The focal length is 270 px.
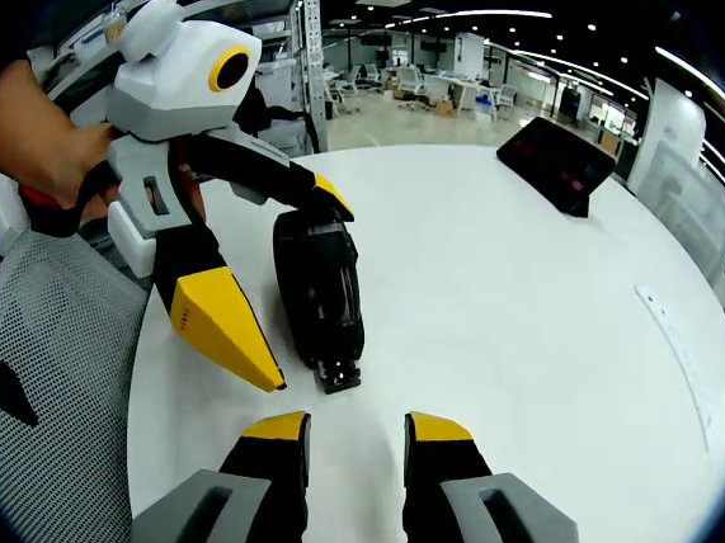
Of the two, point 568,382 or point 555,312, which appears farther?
point 555,312

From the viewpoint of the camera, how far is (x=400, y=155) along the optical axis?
0.445 meters

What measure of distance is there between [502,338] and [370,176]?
28.9 cm

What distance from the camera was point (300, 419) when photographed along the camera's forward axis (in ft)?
0.299

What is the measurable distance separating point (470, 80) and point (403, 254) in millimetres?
5127

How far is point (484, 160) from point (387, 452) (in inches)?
19.53

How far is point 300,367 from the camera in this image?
0.180m

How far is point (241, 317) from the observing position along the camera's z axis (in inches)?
3.50

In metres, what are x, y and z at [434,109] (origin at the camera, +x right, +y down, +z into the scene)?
(1.150, -2.567, 3.594)

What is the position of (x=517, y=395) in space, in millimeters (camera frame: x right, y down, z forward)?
(112, 87, 155)

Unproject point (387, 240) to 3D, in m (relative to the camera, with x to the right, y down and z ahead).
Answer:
(0.026, -0.031, 0.270)

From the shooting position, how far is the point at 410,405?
15.8 centimetres

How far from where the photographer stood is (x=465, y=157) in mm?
448

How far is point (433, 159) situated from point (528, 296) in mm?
311

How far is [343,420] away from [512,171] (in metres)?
0.479

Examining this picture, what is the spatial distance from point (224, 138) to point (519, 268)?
0.909 feet

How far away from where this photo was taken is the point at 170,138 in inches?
3.65

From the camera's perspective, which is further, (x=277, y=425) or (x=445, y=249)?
(x=445, y=249)

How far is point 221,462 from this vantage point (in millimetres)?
125

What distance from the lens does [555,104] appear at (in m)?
3.546

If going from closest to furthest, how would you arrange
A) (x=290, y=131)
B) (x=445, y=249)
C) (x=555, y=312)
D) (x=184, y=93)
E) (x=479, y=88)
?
(x=184, y=93) < (x=555, y=312) < (x=445, y=249) < (x=290, y=131) < (x=479, y=88)

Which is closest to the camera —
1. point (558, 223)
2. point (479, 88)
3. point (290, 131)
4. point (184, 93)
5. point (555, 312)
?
point (184, 93)
